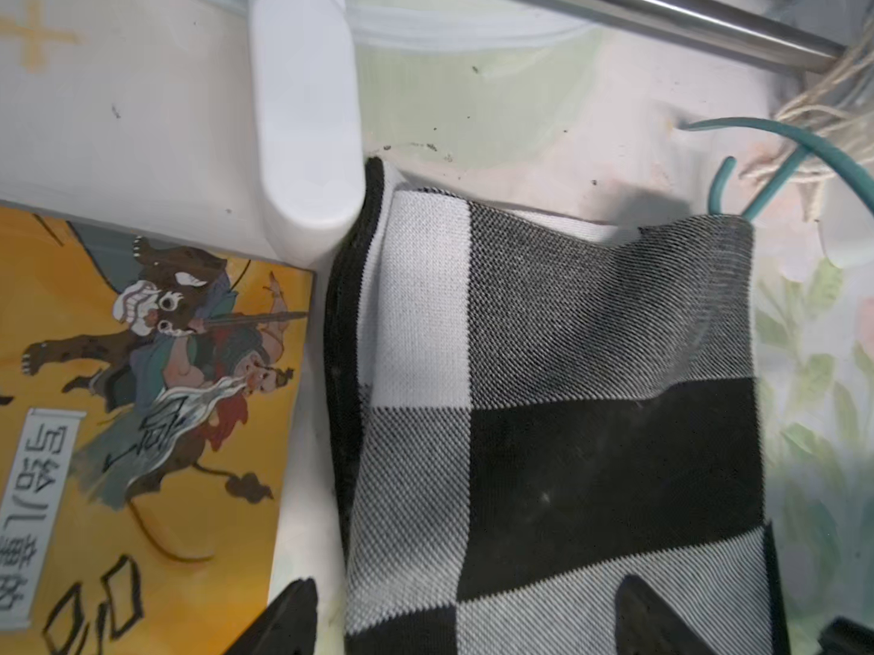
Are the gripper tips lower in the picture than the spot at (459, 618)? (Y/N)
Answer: N
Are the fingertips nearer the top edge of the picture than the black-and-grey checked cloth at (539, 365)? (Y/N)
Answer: N
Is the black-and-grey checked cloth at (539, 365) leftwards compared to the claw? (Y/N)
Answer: N
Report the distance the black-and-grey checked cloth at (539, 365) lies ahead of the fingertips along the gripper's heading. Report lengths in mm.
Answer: 92
